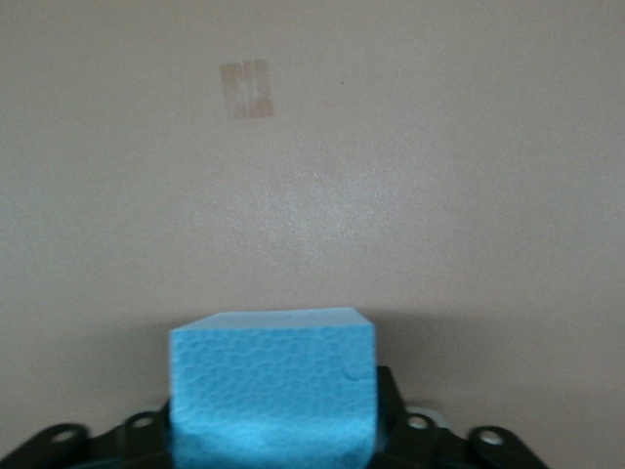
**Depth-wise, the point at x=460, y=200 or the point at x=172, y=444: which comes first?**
point at x=172, y=444

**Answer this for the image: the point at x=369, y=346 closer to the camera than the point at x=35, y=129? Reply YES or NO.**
YES.

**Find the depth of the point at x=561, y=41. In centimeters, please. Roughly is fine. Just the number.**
16

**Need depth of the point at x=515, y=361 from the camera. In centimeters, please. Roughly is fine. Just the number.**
15

